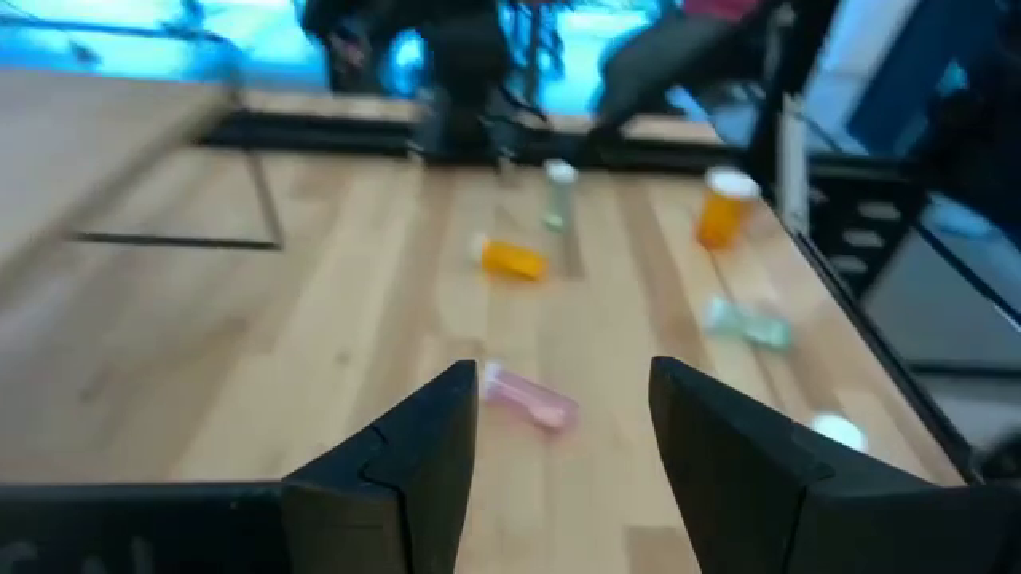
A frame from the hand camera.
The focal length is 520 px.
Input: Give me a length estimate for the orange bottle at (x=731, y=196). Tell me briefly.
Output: End to end, the orange bottle at (x=731, y=196) spans about 7.5 cm.
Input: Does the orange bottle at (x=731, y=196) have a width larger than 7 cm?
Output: no
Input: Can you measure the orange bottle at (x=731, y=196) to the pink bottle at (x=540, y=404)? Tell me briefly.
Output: Straight-line distance, the orange bottle at (x=731, y=196) to the pink bottle at (x=540, y=404): 28.7 cm.
